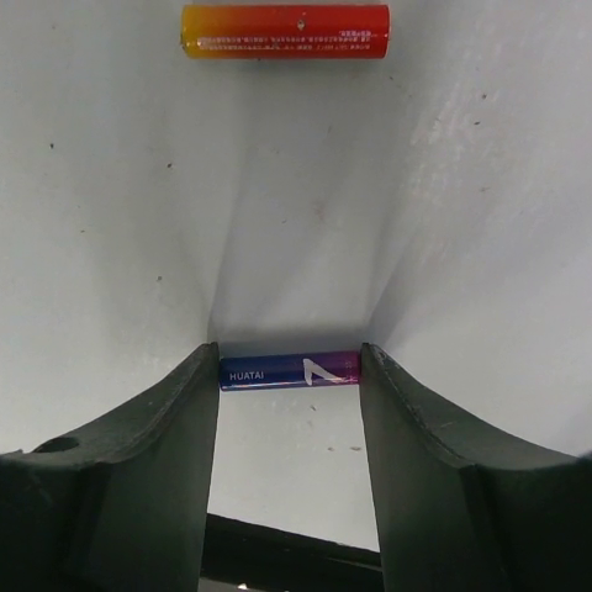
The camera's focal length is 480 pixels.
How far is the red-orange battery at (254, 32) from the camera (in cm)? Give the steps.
Actual size ≈ 4.2 cm
Endpoints: (181, 32), (389, 32)
Size in the image = 389 − 181 = 208 px
Depth = focal length × actual size ÷ size in the image = 480 × 4.2 ÷ 208 = 9.7 cm
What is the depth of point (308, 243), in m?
0.132
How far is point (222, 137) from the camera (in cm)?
11.8
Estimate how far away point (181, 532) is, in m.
0.095
